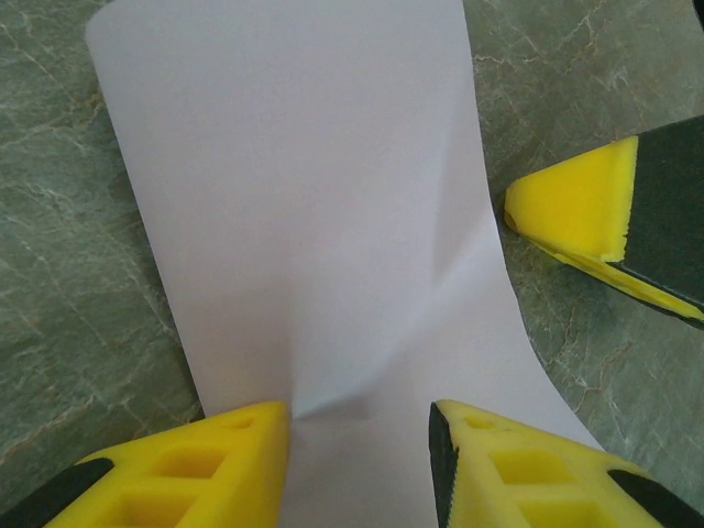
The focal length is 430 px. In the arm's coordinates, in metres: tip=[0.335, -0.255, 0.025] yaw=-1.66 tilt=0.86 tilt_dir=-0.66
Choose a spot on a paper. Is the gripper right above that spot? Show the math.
Paper: pixel (299, 138)
Where the gripper would land: (324, 419)
Gap right in the image ≈ -0.010 m
Gap up in the image ≈ 0.070 m
Image right, in the arm's axes = (cos(yaw), sin(yaw)) = (cos(-1.66), sin(-1.66)) = (-0.089, -0.996)
Image up, in the arm's axes = (-sin(yaw), cos(yaw)) = (0.996, -0.089)
Move = gap right * image right + gap up * image up = -0.010 * (-0.089, -0.996) + 0.070 * (0.996, -0.089) = (0.071, 0.004) m
New position = tip + move = (0.335, -0.255) + (0.071, 0.004) = (0.406, -0.251) m
Distance to move = sqrt(0.071^2 + 0.004^2) = 0.071 m
Lined up (within 0.02 m)? 0.071 >= 0.02, so no
